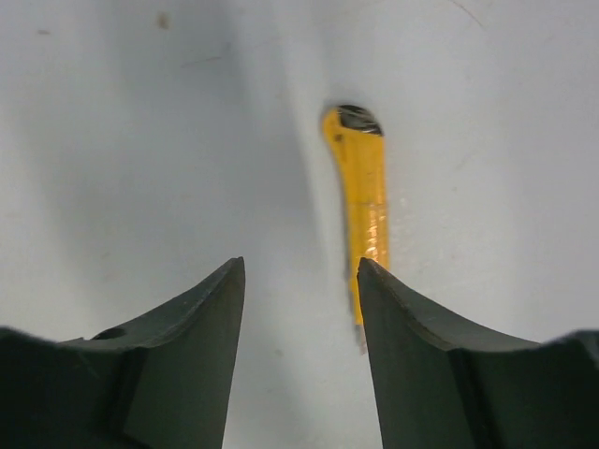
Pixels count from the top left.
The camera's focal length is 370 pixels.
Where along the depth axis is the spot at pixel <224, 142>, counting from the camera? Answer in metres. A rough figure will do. 0.21 metres
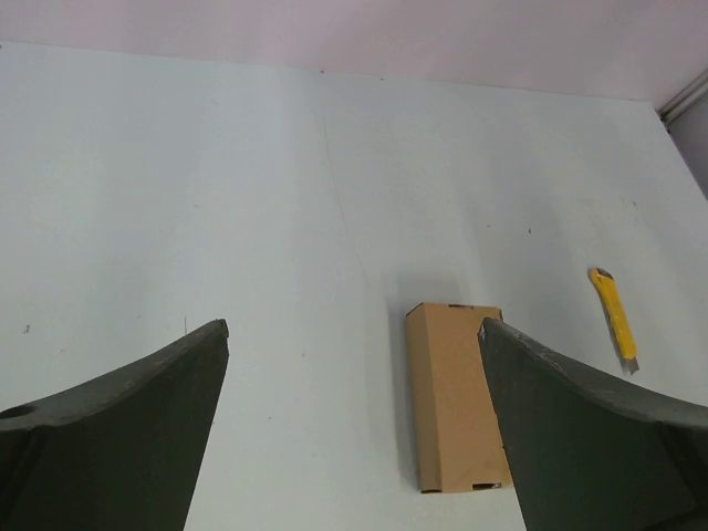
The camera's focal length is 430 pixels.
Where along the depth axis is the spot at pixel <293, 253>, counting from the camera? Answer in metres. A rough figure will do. 0.50 metres
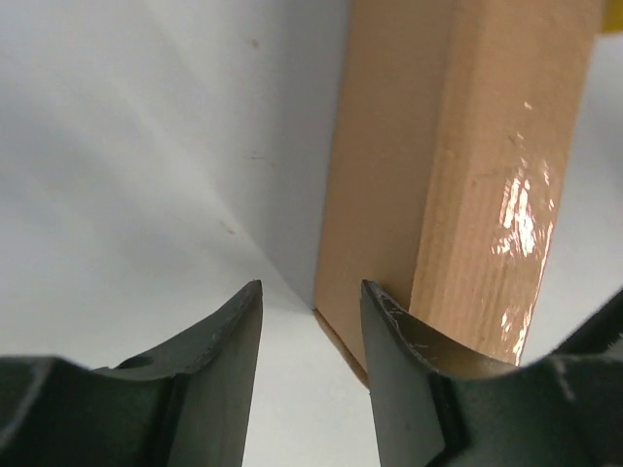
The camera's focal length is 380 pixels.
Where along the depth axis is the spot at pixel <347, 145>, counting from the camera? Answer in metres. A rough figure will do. 0.17 metres
